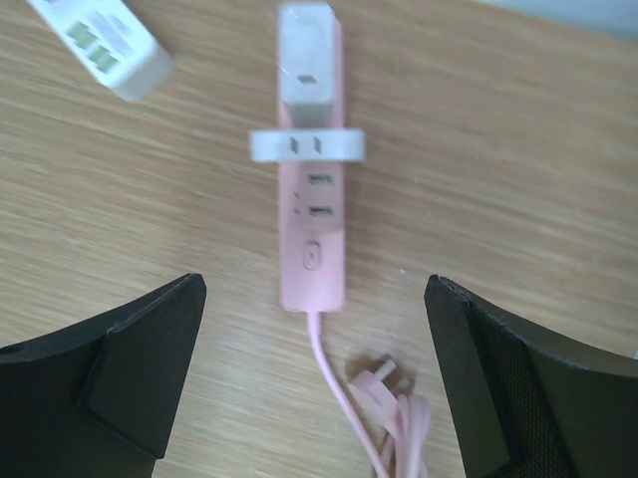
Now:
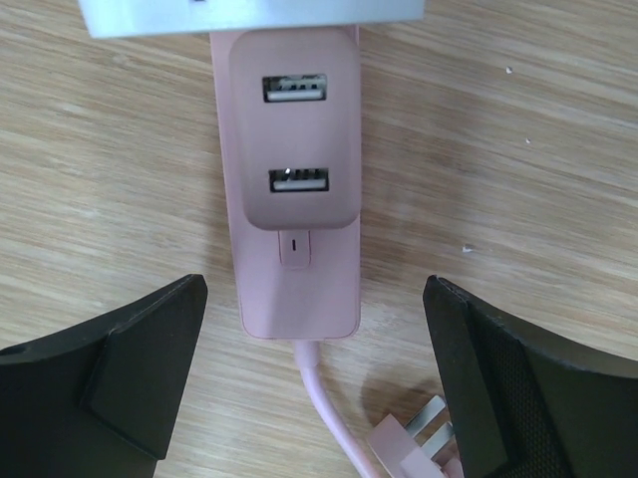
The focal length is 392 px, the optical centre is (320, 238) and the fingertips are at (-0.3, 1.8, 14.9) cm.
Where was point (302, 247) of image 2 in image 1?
[315, 256]
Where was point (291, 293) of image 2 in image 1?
[308, 281]
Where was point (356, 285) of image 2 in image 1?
[343, 278]
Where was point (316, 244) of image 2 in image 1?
[322, 255]
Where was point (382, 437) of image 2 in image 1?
[359, 381]
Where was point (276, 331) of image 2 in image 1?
[298, 304]
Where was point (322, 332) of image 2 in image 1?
[324, 306]
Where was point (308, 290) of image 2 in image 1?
[317, 280]
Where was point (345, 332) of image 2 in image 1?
[337, 307]
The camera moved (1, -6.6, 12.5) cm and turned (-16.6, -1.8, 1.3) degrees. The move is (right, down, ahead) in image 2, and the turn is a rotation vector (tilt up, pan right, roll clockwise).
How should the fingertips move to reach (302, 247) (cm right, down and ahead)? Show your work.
In image 1: (315, 256)
Lens distortion: small
Corrected for the turn = (315, 256) rotated by (16.6, 1.8, -1.3) degrees = (327, 140)
Disparity in y = 140 - 247 = -107 px
Pixels from centre = 140 - 238 = -98 px
Depth = (focal length * move down - pixels from centre * move ahead) / disparity = (392 * (-6.6) - (-98) * 12.5) / (-107) = (-2587.2 - (-1225)) / (-107) = -1362.2 / (-107) = 12.7 cm
Right of the camera = (x - centre x) * depth / focal length = (302 - 320) * 12.7 / 392 = -0.6 cm
Down from the camera = (y - centre y) * depth / focal length = (247 - 238) * 12.7 / 392 = 0.3 cm
From the fingertips = (right, down, depth) - fingertips = (-0.6, 0.3, 12.7) - (-0.3, 1.8, 14.9) = (-0.3, -1.5, -2.2) cm
Between the fingers? no
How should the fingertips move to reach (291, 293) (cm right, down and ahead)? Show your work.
In image 1: (308, 281)
Lens distortion: small
Corrected for the turn = (308, 281) rotated by (16.6, 1.8, -1.3) degrees = (320, 167)
Disparity in y = 167 - 293 = -126 px
Pixels from centre = 167 - 238 = -71 px
Depth = (focal length * move down - pixels from centre * move ahead) / disparity = (392 * (-6.6) - (-71) * 12.5) / (-126) = (-2587.2 - (-887.5)) / (-126) = -1699.7 / (-126) = 13.5 cm
Right of the camera = (x - centre x) * depth / focal length = (291 - 320) * 13.5 / 392 = -1.0 cm
Down from the camera = (y - centre y) * depth / focal length = (293 - 238) * 13.5 / 392 = 1.9 cm
From the fingertips = (right, down, depth) - fingertips = (-1.0, 1.9, 13.5) - (-0.3, 1.8, 14.9) = (-0.7, 0.1, -1.4) cm
Between the fingers? maybe
